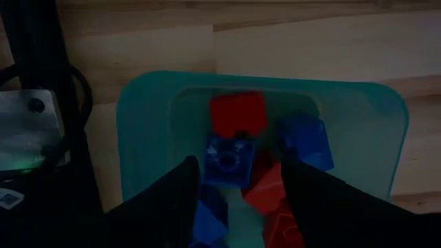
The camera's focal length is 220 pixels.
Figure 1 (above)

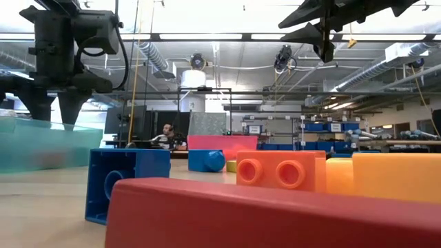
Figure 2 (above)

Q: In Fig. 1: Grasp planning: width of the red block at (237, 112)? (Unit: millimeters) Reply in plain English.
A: About 32 millimeters.
